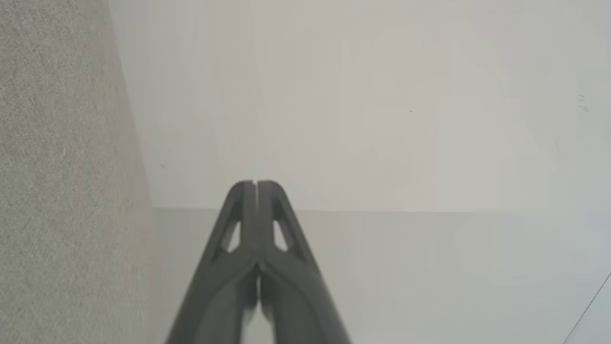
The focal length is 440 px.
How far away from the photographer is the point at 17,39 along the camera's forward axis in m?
0.203

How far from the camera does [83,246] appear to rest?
0.291m

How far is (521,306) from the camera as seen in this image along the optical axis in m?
0.862

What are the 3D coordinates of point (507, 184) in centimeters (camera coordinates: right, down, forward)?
(28.8, 1.5, 66.6)

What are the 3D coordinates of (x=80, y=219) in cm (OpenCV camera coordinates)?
(-15.0, 3.2, 28.7)

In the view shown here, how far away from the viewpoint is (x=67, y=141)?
0.865 feet

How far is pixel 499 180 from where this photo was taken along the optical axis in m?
0.663

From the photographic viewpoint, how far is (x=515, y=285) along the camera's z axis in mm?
820

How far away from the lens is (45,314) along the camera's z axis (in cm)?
24.5

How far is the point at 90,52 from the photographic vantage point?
0.297m

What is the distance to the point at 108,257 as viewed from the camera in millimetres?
338
